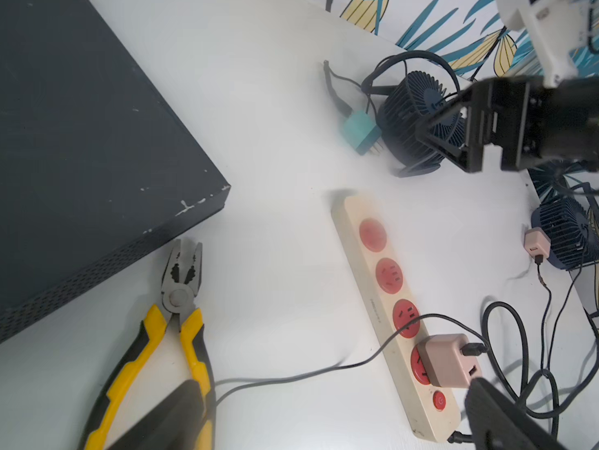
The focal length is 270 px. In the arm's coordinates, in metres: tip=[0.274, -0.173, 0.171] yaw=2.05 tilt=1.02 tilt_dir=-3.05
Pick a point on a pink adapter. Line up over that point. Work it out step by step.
Pink adapter: pixel (447, 358)
Where the gripper would land: (229, 378)
Error right in the image ≈ 0.178 m
Error up in the image ≈ 0.015 m
Image right, in the arm's axes = (cos(yaw), sin(yaw)) = (cos(2.05), sin(2.05)) = (-0.461, 0.887)
Image up, in the arm's axes = (-sin(yaw), cos(yaw)) = (-0.887, -0.461)
Move = error right * image right + error up * image up = 0.178 * (-0.461, 0.887) + 0.015 * (-0.887, -0.461) = (-0.095, 0.151) m
New position = tip + move = (0.274, -0.173) + (-0.095, 0.151) = (0.179, -0.022) m
Length of the move = sqrt((-0.095)^2 + 0.151^2) = 0.178 m
Lined up already (within 0.02 m)? 0.178 >= 0.02, so no
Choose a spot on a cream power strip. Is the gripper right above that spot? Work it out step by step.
Cream power strip: pixel (396, 317)
Where the gripper would land: (229, 378)
Error right in the image ≈ 0.151 m
Error up in the image ≈ 0.051 m
Image right, in the arm's axes = (cos(yaw), sin(yaw)) = (cos(2.05), sin(2.05)) = (-0.461, 0.887)
Image up, in the arm's axes = (-sin(yaw), cos(yaw)) = (-0.887, -0.461)
Move = error right * image right + error up * image up = 0.151 * (-0.461, 0.887) + 0.051 * (-0.887, -0.461) = (-0.115, 0.110) m
New position = tip + move = (0.274, -0.173) + (-0.115, 0.110) = (0.159, -0.063) m
Length of the move = sqrt((-0.115)^2 + 0.110^2) = 0.159 m
Lined up (within 0.02 m)? 0.159 >= 0.02, so no
